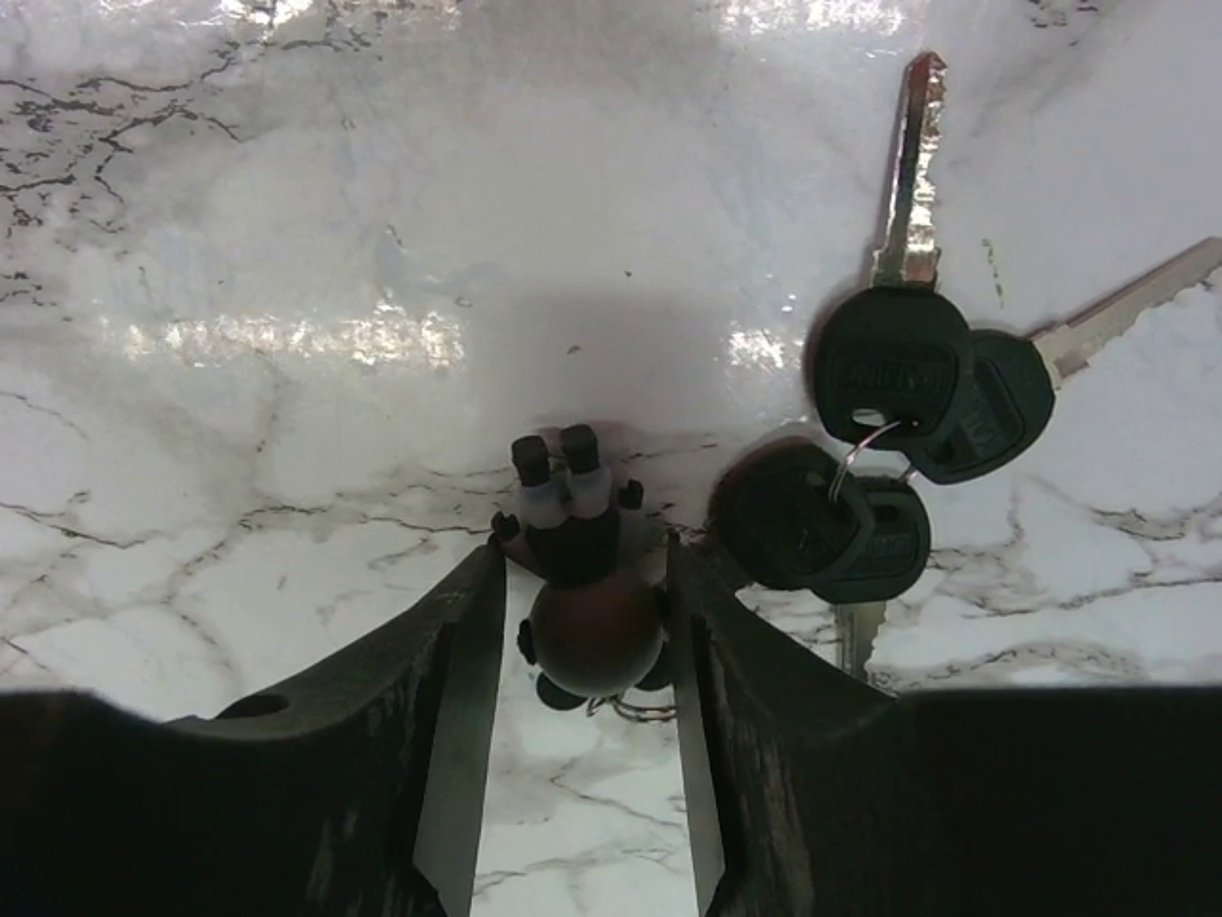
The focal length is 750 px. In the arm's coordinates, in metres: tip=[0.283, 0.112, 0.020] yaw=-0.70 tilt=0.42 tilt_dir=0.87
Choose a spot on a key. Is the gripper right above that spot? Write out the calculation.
Key: pixel (888, 358)
Going straight down, the gripper lands at: (585, 561)
Error right in the image ≈ 0.054 m
Error up in the image ≈ 0.042 m
Image right, in the arm's axes = (cos(yaw), sin(yaw)) = (cos(-0.70), sin(-0.70)) = (0.765, -0.644)
Image up, in the arm's axes = (-sin(yaw), cos(yaw)) = (0.644, 0.765)
Move = error right · image right + error up · image up = 0.054 · (0.765, -0.644) + 0.042 · (0.644, 0.765) = (0.068, -0.003) m
Target = tip + move = (0.283, 0.112) + (0.068, -0.003) = (0.351, 0.109) m
Length of the move = √(0.068² + (-0.003)²) = 0.068 m
Lined up (within 0.02 m)? 0.068 ≥ 0.02, so no
